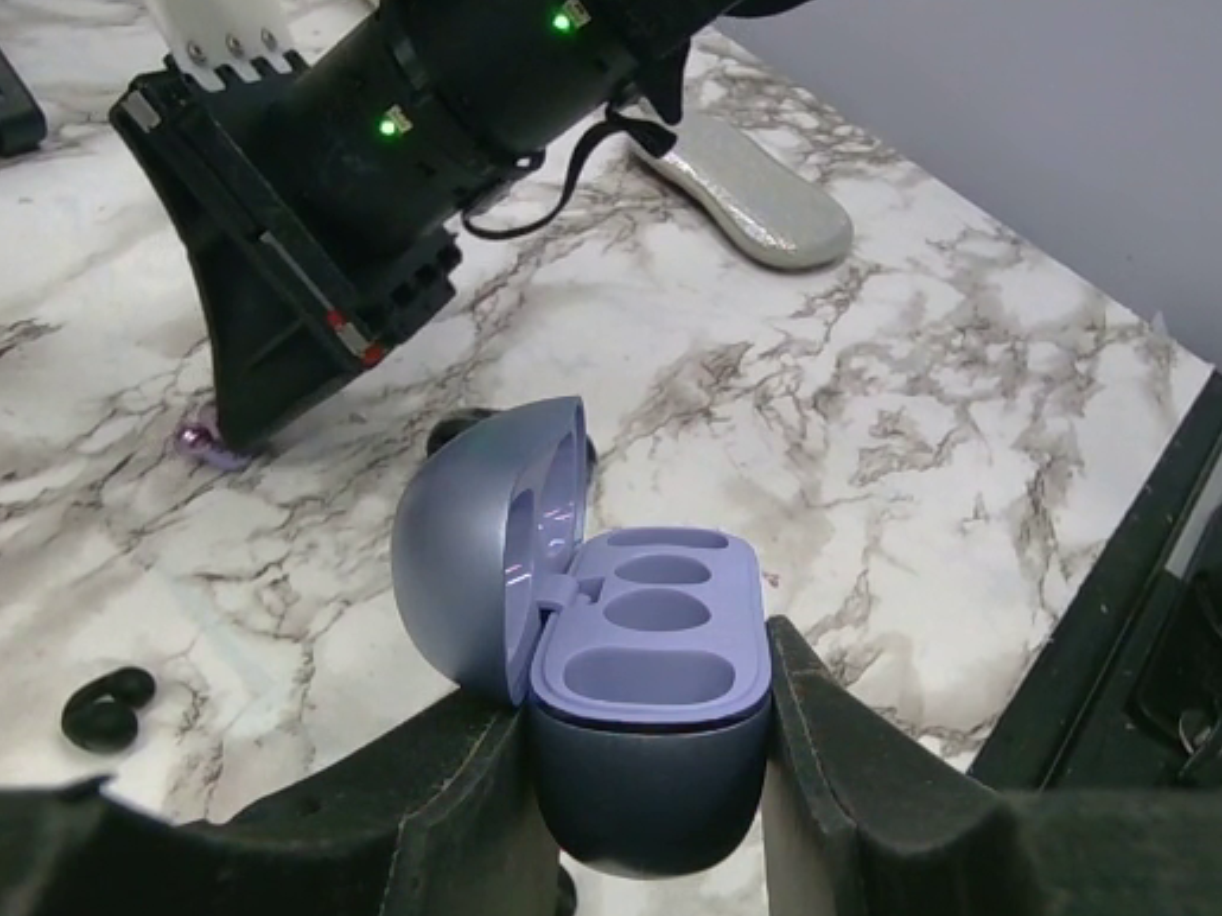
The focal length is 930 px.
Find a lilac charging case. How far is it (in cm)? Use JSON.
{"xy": [627, 634], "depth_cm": 11.0}
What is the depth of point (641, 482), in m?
0.41
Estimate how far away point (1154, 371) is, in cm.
61.0
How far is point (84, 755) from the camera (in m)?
0.27
